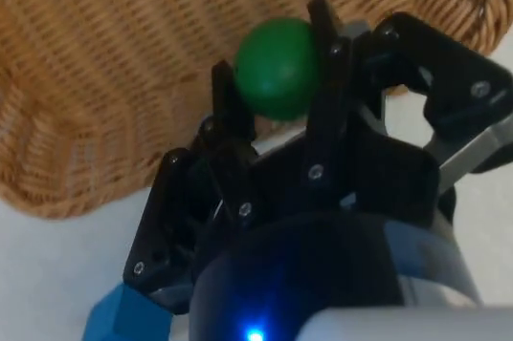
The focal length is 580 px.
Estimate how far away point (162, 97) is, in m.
0.35
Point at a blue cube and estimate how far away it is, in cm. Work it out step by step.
Pixel: (126, 324)
Endpoints: (88, 319), (171, 319)
Apparent span = 171 - 88 = 83 px
True span ≈ 6.6 cm
Distance from the camera = focal length · true span / apparent span = 580 · 6.6 / 83 = 46.1 cm
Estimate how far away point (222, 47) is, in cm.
33.6
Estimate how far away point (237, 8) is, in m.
0.32
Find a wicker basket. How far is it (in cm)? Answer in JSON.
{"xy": [69, 21], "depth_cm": 33.3}
